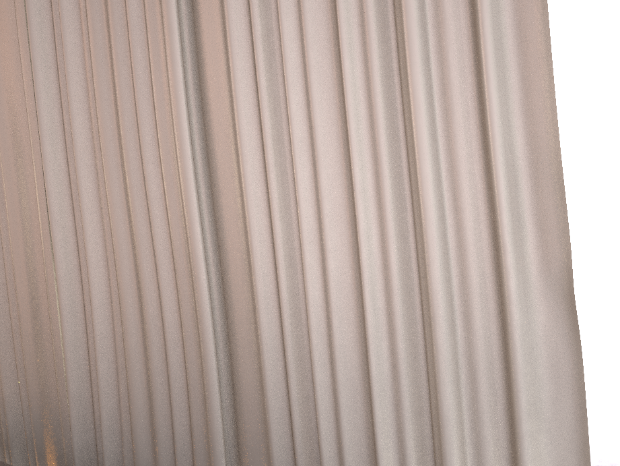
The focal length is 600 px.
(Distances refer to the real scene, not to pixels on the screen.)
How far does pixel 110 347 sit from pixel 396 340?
2.49 feet

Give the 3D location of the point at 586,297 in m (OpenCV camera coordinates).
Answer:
(1.73, 0.40, 3.72)

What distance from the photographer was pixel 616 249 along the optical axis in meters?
5.41

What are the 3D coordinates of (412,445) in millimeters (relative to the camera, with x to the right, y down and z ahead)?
(158, 326, 931)

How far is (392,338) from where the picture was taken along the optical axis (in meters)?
0.92

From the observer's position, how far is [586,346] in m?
2.77

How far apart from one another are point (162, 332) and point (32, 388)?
546mm

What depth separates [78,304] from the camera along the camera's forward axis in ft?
4.76

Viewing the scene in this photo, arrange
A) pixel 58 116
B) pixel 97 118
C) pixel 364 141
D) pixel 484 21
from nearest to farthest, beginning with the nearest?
1. pixel 484 21
2. pixel 364 141
3. pixel 97 118
4. pixel 58 116

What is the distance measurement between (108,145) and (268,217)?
45cm

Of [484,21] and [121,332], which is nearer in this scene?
[484,21]

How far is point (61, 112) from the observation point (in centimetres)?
142

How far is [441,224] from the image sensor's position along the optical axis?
2.78ft

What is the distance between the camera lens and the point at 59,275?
1432 mm

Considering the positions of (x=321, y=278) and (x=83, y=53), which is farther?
(x=83, y=53)

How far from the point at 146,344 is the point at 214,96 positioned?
56 centimetres

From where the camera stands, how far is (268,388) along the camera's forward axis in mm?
1084

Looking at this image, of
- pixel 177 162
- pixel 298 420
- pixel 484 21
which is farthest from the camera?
pixel 177 162

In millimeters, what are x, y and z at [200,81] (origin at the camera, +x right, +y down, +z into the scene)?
(-208, -287, 1129)

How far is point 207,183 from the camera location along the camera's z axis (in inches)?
45.9

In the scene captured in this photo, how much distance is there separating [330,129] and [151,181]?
0.46 m

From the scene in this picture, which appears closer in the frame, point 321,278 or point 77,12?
point 321,278

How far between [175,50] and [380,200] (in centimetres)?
51
